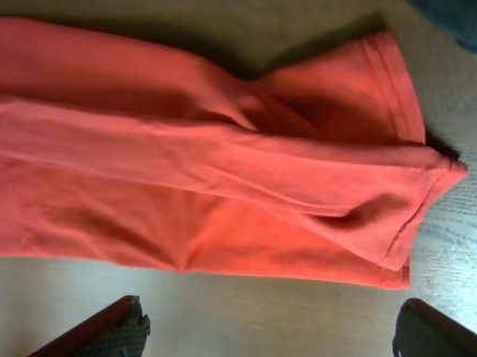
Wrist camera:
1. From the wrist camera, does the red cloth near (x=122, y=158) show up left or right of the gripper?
left
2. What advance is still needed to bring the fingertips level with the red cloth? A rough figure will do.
approx. 140 millimeters
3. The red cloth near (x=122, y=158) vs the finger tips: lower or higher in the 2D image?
higher
